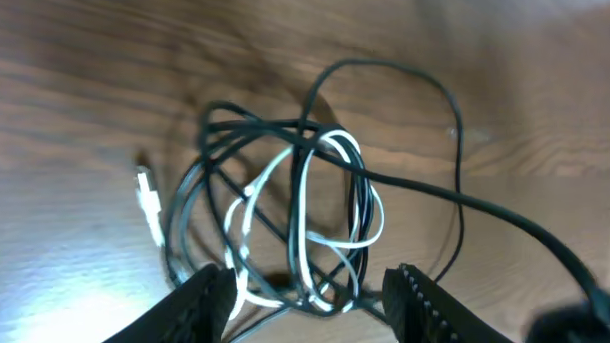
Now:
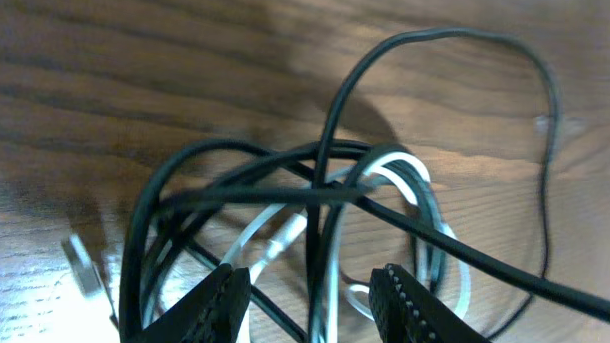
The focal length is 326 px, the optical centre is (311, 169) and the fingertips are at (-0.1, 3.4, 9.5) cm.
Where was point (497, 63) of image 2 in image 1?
[412, 89]
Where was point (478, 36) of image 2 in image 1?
[400, 68]
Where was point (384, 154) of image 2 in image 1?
[332, 130]
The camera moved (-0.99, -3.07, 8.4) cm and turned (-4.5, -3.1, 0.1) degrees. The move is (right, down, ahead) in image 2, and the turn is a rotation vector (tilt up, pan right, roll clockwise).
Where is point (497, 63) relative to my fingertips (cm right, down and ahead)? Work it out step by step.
In image 1: (412, 89)
Lens distortion: small
With the camera's turn undone = (412, 89) rotated by (4.5, 3.1, -0.1) degrees = (434, 59)
Shift in x = 434 - 497 = -63 px
Pixels from centre = 434 - 311 = 123 px
Depth = (focal length · move right - pixels from centre · move ahead) / shift = (326 · (-0.99) - 123 · 8.4) / (-63) = (-322.74 - 1033.2) / (-63) = -1355.94 / (-63) = 21.5 cm
Right of the camera ≈ 12.5 cm
Down from the camera ≈ -7.0 cm
Offset = (right, down, depth) - fingertips = (12.5, -7.0, 21.5) - (-0.1, 3.4, 9.5) = (12.6, -10.4, 12.0) cm
Would the fingertips close on that exact spot? no
